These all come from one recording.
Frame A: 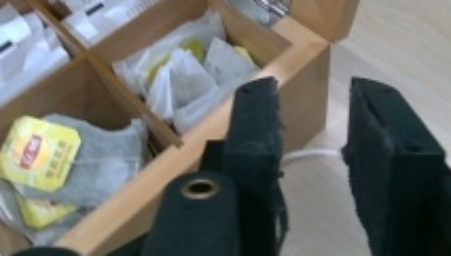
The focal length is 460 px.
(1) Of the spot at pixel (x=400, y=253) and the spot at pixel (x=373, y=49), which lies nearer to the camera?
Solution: the spot at pixel (x=400, y=253)
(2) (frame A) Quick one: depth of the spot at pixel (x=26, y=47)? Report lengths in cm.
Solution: 24.0 cm
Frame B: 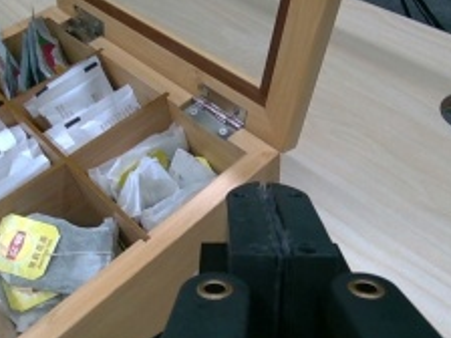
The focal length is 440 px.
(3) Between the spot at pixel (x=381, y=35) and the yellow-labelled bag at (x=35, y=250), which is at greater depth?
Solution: the spot at pixel (x=381, y=35)
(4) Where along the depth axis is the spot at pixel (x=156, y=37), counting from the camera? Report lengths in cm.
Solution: 27.3 cm
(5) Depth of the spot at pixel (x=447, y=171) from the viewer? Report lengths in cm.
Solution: 30.4 cm
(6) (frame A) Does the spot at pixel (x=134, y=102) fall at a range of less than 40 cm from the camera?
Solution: yes
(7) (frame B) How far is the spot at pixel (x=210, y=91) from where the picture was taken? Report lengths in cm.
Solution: 25.0 cm
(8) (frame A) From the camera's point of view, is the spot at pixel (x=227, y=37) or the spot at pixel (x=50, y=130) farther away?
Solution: the spot at pixel (x=227, y=37)
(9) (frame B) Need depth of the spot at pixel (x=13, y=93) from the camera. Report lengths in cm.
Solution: 27.5 cm
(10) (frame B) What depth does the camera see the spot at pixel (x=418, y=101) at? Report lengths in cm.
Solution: 35.3 cm
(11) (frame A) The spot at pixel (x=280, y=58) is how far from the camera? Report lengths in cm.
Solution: 20.2 cm
